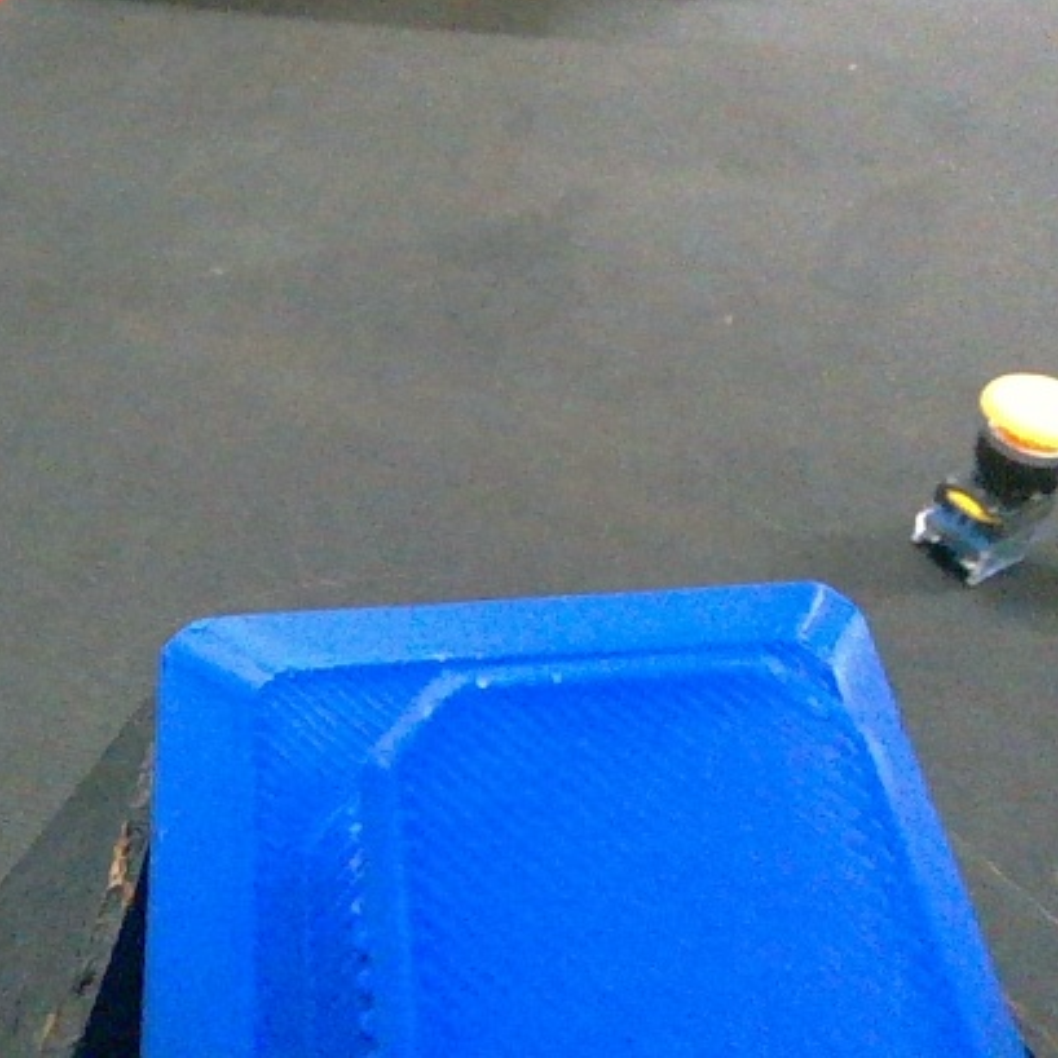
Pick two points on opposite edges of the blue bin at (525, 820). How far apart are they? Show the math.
Real span ≈ 4.9 cm
Edges: (151, 820), (940, 820)
Span in the image = 940 − 151 = 789 px
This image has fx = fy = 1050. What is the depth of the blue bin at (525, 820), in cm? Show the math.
Depth = focal length × real span ÷ span in the image = 1050 × 4.9 ÷ 789 = 6.5 cm
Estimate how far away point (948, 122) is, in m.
0.781
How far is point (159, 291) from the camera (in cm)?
58.2
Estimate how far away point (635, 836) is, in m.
0.061
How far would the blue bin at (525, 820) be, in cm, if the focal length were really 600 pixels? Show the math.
Depth = focal length × real span ÷ span in the image = 600 × 4.9 ÷ 789 = 3.7 cm
